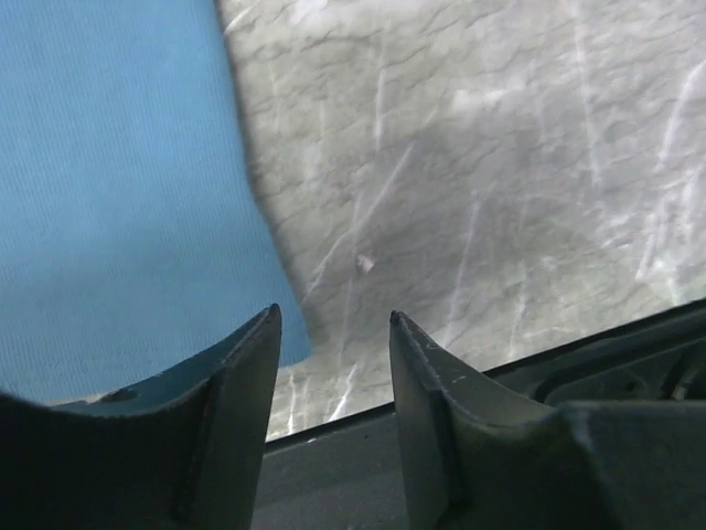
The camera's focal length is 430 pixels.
Looking at pixel (366, 277) and pixel (286, 41), what sits nearer the lens is pixel (286, 41).
Between pixel (534, 82) and pixel (193, 44), the one lying at greater depth is pixel (534, 82).
In the real scene, pixel (536, 194) and pixel (534, 82) are separated by 4.8 centimetres, point to point.
The real-world distance between pixel (286, 41) and pixel (366, 277) is approximately 9.9 centimetres.
The estimated depth of pixel (536, 194) from the camera is 19.6 centimetres.
The distance from the camera to pixel (228, 213) comes out to 17.3 centimetres.
